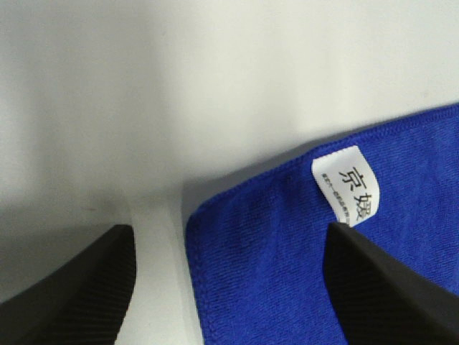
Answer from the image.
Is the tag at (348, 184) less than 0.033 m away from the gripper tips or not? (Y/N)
N
